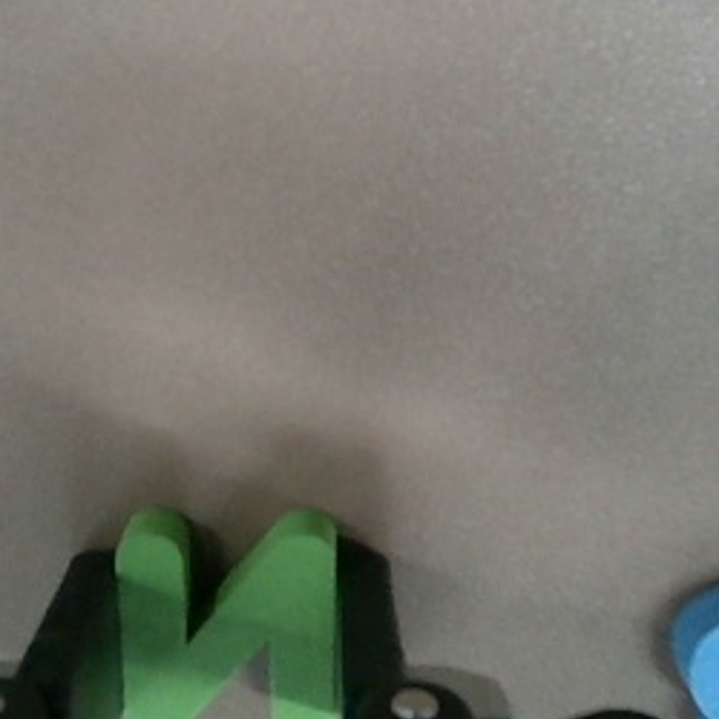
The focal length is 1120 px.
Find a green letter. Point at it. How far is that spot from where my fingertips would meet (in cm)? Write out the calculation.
Where the fingertips would meet: at (226, 660), depth: about 16.4 cm
Green letter: at (277, 602), depth: about 14.6 cm
Forward = object depth - fingertip depth = 14.6 - 16.4 = -1.8 cm
Right of the fingertips: about 0.8 cm
Down from the fingertips: about -1.5 cm
Straight-line distance = sqrt(forward^2 + right^2 + down^2) = sqrt((-1.8)^2 + 0.8^2 + (-1.5)^2) = 2.5 cm
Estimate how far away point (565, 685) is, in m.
0.161
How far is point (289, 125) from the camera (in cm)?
14.1
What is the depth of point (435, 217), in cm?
14.4
